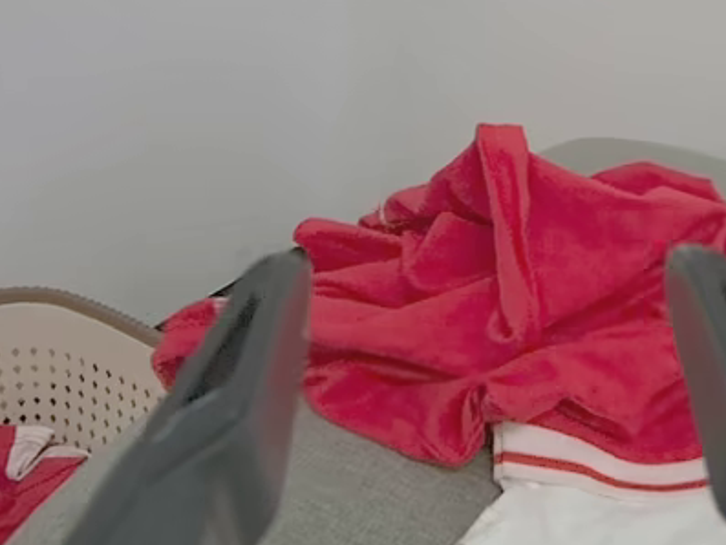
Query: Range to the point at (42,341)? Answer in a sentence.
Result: I'd estimate 29.1 inches.
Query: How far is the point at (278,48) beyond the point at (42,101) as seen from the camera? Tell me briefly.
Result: 6.5 inches more distance.
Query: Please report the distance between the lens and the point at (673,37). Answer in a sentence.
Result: Its depth is about 26.5 inches.
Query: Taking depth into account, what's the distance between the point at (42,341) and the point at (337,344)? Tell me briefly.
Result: Somewhere around 18.1 inches.
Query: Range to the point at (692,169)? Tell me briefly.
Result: Approximately 21.0 inches.
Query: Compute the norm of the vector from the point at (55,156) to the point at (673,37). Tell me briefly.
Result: Around 19.3 inches.
